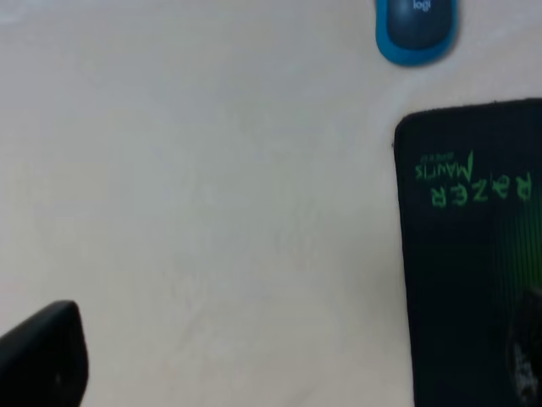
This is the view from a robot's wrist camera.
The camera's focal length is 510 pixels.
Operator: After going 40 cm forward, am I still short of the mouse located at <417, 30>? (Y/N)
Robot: N
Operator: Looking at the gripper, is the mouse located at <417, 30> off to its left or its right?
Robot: right
